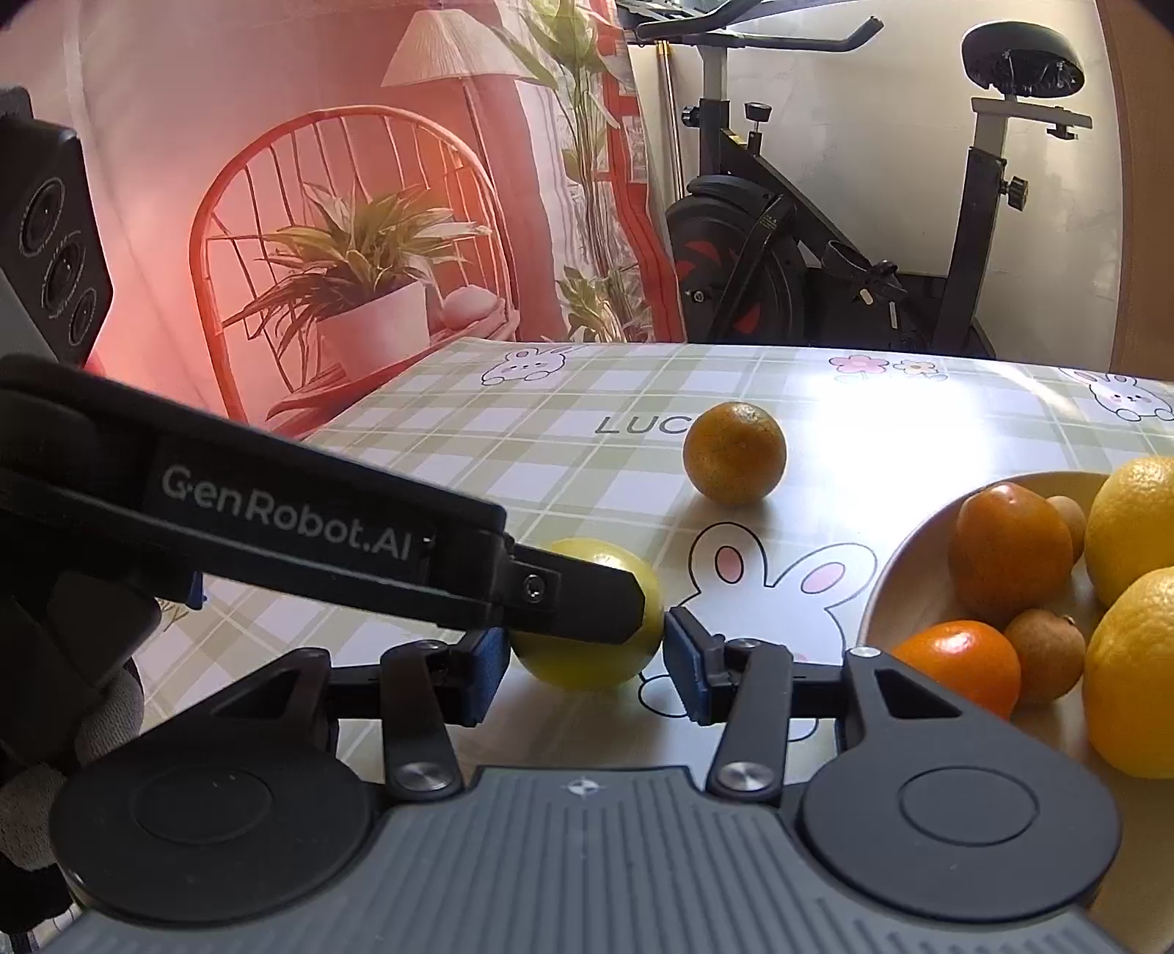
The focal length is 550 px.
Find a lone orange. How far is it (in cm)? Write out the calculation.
Pixel: (734, 453)
Edge pixels: (734, 401), (734, 506)
Apparent size = 506 - 401 = 105 px
True size ≈ 4.3 cm
Distance = focal length * true size / apparent size = 550 * 4.3 / 105 = 22.5 cm
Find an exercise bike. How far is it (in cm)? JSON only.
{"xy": [771, 243], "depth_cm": 96.2}
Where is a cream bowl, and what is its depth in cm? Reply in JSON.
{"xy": [881, 588], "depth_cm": 13.9}
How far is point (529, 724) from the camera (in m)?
0.16
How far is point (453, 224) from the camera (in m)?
0.63
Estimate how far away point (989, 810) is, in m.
0.04
